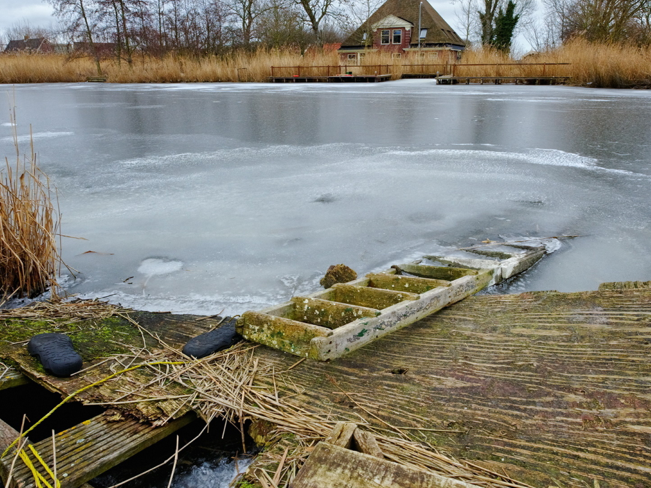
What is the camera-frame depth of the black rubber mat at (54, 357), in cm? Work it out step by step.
Opposite edges: (29, 353), (78, 353)
Actual span across the line of sight ≈ 18.0 cm
Span in pixels = 78 - 29 = 49 px
Focal length ≈ 550 px
Distance = focal length × actual span / span in pixels = 550 × 18.0 / 49 = 202.0 cm
